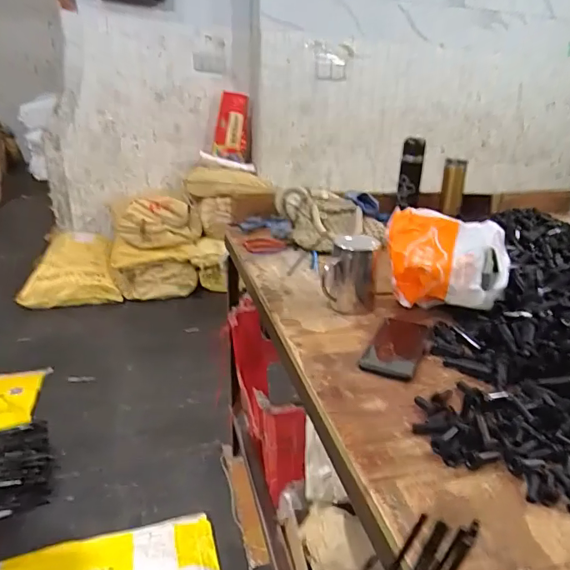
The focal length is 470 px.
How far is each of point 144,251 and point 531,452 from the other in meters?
2.06

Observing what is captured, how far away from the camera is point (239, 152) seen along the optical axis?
8.635ft

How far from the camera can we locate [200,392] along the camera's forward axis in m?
1.79

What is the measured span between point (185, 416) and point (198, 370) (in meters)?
0.28

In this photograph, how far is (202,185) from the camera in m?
2.25

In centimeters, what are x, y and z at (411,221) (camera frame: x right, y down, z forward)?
(21.1, -10.7, 76.9)

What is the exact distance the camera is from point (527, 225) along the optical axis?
1065 millimetres

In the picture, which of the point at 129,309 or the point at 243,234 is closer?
the point at 243,234

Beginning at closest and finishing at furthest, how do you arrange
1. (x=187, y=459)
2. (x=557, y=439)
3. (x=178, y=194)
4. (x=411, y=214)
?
(x=557, y=439)
(x=411, y=214)
(x=187, y=459)
(x=178, y=194)

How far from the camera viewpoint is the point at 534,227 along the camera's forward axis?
1.03 metres

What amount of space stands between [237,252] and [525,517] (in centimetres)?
76.6

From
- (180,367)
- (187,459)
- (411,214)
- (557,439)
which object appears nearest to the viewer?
(557,439)

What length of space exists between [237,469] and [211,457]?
0.10 meters

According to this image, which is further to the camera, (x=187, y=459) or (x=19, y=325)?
(x=19, y=325)

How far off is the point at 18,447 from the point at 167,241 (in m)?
1.14

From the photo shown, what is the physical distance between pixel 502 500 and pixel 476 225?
18.36 inches

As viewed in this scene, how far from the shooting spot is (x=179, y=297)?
2298mm

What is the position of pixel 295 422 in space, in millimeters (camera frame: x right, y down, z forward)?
(25, 317, 1074)

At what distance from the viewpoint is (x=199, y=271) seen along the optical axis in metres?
2.37

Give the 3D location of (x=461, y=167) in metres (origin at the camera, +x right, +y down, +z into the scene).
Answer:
(0.469, -0.313, 1.216)

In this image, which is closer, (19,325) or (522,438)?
(522,438)

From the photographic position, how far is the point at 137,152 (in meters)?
2.59

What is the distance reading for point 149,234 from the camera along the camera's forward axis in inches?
88.83
